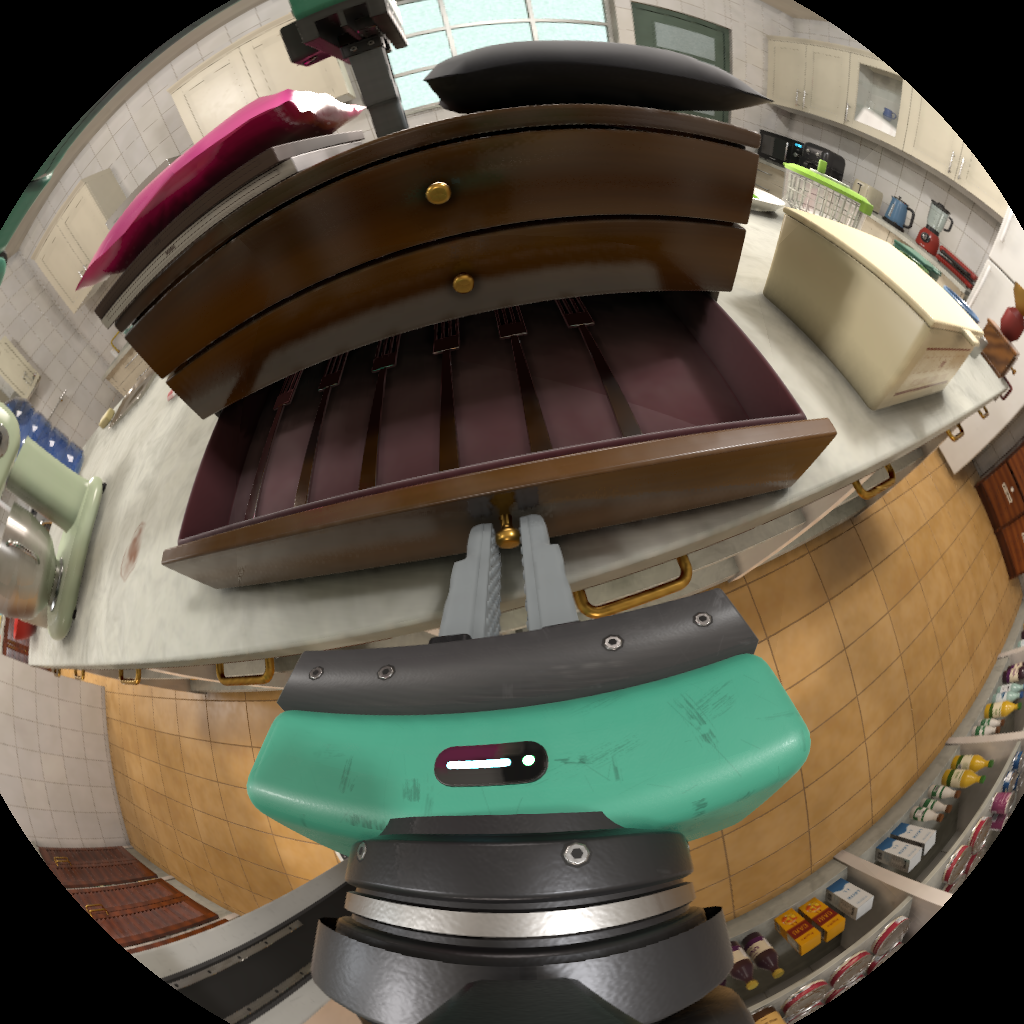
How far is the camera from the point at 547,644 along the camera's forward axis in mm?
71

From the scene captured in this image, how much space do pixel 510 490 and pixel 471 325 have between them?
203 millimetres

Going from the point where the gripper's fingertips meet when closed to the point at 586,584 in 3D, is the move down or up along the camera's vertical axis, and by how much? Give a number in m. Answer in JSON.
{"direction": "down", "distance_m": 0.029}

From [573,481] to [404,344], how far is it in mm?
225

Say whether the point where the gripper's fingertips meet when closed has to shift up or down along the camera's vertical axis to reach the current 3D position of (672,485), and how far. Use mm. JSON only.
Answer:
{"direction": "up", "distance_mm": 25}

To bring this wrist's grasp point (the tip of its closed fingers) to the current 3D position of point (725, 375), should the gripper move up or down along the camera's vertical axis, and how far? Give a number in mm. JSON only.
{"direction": "up", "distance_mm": 110}

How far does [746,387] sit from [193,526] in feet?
1.304

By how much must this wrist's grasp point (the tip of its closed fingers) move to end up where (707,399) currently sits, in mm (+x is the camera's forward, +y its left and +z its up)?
(40, -133, 88)

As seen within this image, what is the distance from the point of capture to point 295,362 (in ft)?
0.646

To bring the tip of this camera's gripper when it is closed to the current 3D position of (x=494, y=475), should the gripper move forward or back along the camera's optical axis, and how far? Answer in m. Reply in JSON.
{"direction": "back", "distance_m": 0.021}

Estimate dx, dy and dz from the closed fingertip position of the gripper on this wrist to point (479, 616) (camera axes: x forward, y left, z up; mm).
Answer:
(-61, 9, -20)

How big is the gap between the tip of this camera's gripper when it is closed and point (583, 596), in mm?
119

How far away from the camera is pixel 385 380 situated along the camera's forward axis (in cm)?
25.5

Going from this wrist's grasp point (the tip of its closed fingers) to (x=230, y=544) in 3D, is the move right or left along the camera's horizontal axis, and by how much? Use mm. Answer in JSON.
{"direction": "left", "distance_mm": 155}

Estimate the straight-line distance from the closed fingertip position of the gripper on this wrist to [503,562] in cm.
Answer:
3.1

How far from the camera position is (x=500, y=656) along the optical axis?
0.232 feet

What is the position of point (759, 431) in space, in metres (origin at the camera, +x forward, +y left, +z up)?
(0.135, -0.117, 0.038)

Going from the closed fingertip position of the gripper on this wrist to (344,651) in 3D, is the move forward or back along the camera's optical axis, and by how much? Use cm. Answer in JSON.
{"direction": "back", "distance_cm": 8.6}

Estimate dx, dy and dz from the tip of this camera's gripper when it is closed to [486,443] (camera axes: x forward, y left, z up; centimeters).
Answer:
(4.7, 1.5, 5.4)

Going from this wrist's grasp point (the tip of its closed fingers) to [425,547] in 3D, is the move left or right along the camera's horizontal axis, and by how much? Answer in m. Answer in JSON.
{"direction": "left", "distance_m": 0.044}
